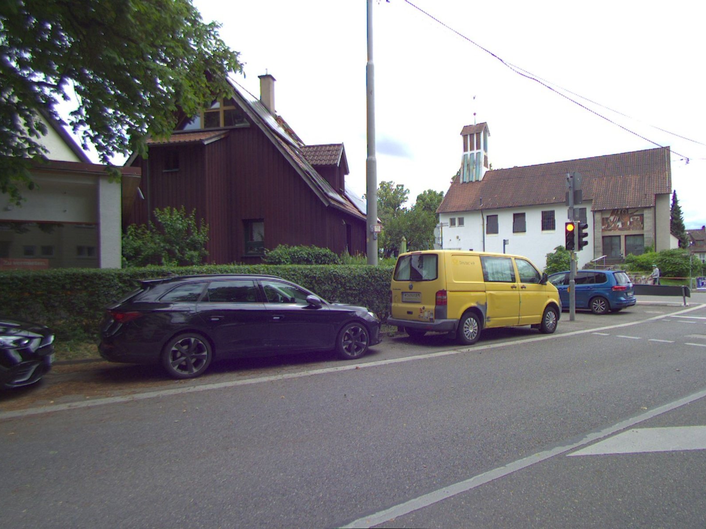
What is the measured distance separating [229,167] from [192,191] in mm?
1847

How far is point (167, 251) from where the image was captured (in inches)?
635

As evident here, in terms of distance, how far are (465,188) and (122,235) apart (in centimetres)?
4808

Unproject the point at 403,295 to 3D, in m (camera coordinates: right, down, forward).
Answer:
(1.10, 0.64, 9.40)

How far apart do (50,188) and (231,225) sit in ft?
19.2

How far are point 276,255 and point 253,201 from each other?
3073mm

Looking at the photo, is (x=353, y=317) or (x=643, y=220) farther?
(x=643, y=220)

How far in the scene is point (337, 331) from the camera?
743 cm

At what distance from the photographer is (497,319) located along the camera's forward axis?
9607 millimetres

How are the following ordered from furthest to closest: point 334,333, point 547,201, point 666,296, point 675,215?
point 675,215, point 547,201, point 666,296, point 334,333

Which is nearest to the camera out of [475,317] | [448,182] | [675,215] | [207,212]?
[475,317]

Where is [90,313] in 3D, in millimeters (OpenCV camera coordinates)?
(-4828, 866, 8369)

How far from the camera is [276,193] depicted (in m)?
16.5

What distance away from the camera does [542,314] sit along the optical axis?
1046 centimetres

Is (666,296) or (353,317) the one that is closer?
(353,317)

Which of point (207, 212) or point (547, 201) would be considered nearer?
point (207, 212)

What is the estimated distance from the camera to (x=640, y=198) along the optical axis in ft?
135

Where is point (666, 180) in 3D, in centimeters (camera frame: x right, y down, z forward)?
(3137, -804, 4149)

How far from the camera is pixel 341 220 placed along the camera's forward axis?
1815cm

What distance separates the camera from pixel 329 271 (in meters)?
10.3

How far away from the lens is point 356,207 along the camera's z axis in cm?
2094

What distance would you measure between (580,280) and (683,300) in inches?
230

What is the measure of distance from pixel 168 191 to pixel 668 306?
19.3 meters
